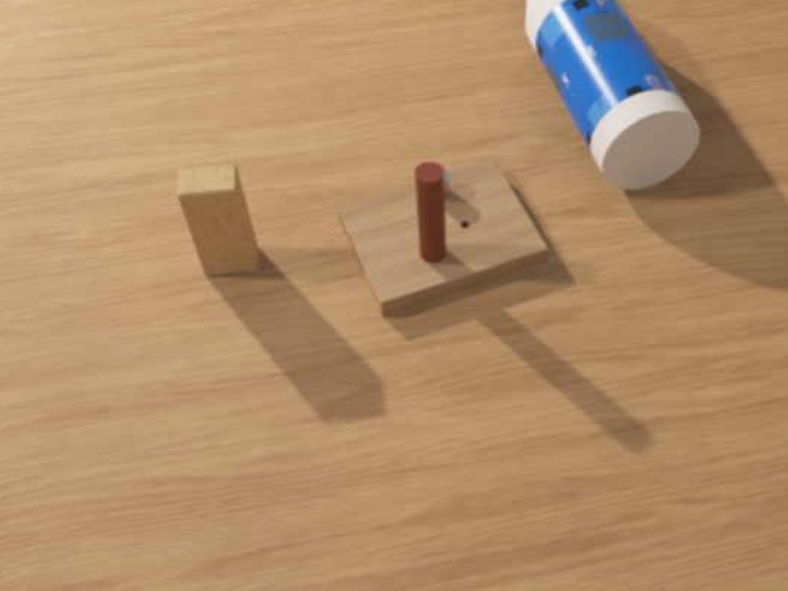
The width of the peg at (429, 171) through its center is 1.3 centimeters.
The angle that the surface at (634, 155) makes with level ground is 90 degrees.
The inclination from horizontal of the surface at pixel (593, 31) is 15 degrees.
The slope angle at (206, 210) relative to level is 90 degrees.
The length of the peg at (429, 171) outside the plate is 5.4 centimeters.
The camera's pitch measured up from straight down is 37 degrees.
